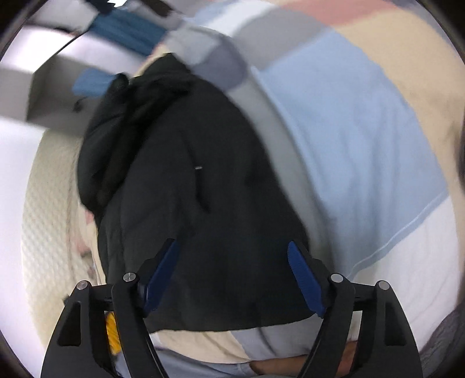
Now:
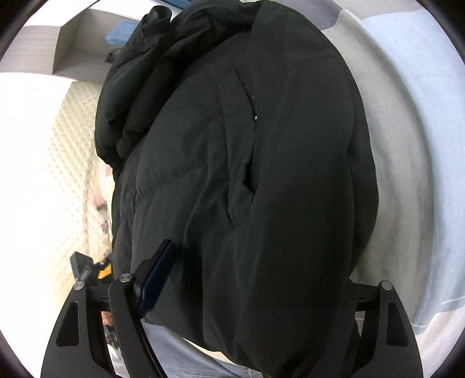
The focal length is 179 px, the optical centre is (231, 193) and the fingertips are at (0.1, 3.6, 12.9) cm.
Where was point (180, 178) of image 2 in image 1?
[152, 216]
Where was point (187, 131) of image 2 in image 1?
[154, 179]
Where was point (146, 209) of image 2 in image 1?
[133, 243]
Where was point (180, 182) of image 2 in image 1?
[152, 219]
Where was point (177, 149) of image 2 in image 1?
[149, 192]
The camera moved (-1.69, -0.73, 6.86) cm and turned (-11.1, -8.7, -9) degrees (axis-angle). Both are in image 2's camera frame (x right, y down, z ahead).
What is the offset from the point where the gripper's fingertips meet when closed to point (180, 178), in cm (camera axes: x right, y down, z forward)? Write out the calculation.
In image 1: (152, 216)
Lens distortion: small
Without the rotation = (152, 216) rotated by (11.1, 8.7, 9) degrees = (183, 171)
Disparity in y = 171 - 178 = -7 px, too small to triangulate
Estimated depth ≈ 15.9 cm
Right of the camera = (x - centre x) × depth / focal length = (180 - 231) × 15.9 / 179 = -4.5 cm
Down from the camera = (y - centre y) × depth / focal length = (178 - 193) × 15.9 / 179 = -1.3 cm
From the fingertips = (right, down, depth) - fingertips = (-4.5, -1.3, 15.9) - (0.1, 3.6, 12.9) = (-4.6, -4.9, 3.0) cm
Between the fingers? no
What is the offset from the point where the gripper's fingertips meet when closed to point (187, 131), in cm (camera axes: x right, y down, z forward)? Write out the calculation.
In image 1: (154, 179)
Lens distortion: too large to triangulate
Estimated depth ≈ 16.8 cm
Right of the camera ≈ -4.3 cm
Down from the camera ≈ -6.2 cm
From the fingertips = (right, down, depth) - fingertips = (-4.3, -6.2, 16.8) - (0.1, 3.6, 12.9) = (-4.4, -9.8, 3.9) cm
Between the fingers? no
